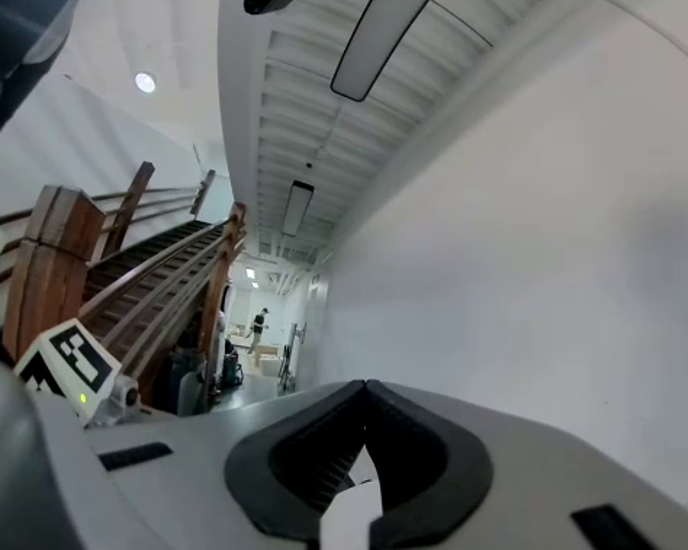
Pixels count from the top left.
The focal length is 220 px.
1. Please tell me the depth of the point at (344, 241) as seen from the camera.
Approx. 2.35 meters.
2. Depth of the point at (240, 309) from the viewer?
Approx. 4.13 meters.
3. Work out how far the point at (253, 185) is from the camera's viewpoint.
Approx. 2.16 meters.
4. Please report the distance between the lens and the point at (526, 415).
Approx. 0.39 meters.
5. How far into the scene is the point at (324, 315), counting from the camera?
Approx. 2.51 meters.
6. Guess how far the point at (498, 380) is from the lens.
Approx. 0.50 meters.
